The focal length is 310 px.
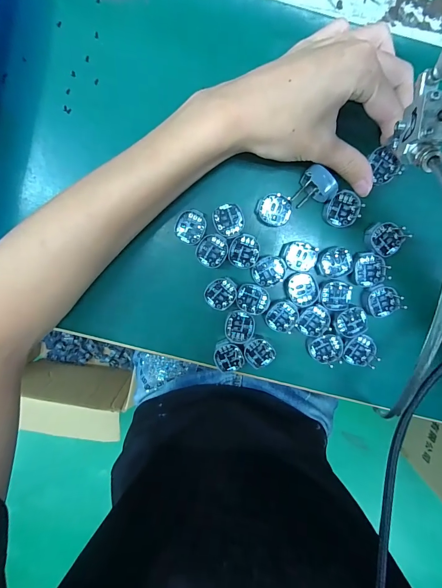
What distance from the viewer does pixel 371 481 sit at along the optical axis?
1048mm

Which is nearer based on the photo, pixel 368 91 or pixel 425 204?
pixel 368 91

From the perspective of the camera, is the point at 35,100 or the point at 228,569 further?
the point at 35,100

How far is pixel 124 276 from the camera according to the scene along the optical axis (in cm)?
27.9

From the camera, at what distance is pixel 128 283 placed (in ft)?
0.921

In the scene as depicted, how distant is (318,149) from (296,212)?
2.15 inches

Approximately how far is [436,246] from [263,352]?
0.180m

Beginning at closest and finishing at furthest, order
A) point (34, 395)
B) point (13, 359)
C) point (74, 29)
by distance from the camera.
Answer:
point (13, 359)
point (74, 29)
point (34, 395)

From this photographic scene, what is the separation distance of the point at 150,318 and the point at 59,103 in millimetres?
191

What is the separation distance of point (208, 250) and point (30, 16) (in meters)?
0.228

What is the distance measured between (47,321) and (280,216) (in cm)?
19.9

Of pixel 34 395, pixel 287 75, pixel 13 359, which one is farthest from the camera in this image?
pixel 34 395

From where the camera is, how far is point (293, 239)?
267mm

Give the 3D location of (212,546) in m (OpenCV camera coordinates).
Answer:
(-0.006, 0.172, 0.214)

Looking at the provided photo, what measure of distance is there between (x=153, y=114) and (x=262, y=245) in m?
0.141

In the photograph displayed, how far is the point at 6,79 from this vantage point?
253 millimetres

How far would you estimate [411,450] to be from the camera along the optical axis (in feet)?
3.355

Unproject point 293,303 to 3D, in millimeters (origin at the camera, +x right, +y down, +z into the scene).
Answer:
(62, 8, 268)

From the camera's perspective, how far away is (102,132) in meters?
0.260

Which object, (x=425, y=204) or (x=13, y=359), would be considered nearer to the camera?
(x=13, y=359)

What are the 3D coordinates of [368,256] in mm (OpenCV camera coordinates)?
(121, -31, 259)

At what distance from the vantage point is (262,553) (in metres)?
0.215

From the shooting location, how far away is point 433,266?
284mm
